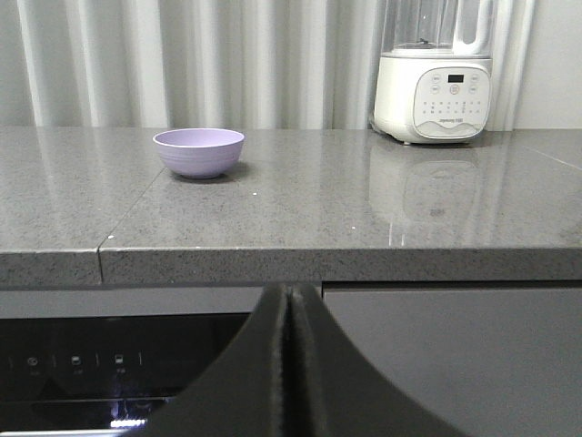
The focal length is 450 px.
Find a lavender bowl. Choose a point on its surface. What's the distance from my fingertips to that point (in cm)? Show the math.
Where the fingertips would meet: pixel (291, 316), depth ≈ 12.0 cm
Lavender bowl: pixel (196, 154), depth ≈ 62.3 cm
Forward = object depth − fingertip depth = 62.3 − 12.0 = 50.3 cm
Right of the fingertips ≈ -13.1 cm
Down from the fingertips ≈ -9.8 cm
Straight-line distance = √(forward² + right² + down²) = √(50.3² + (-13.1)² + (-9.8)²) = 52.9 cm
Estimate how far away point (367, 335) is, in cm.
51.1
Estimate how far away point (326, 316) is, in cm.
9.9
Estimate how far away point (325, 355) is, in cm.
8.2
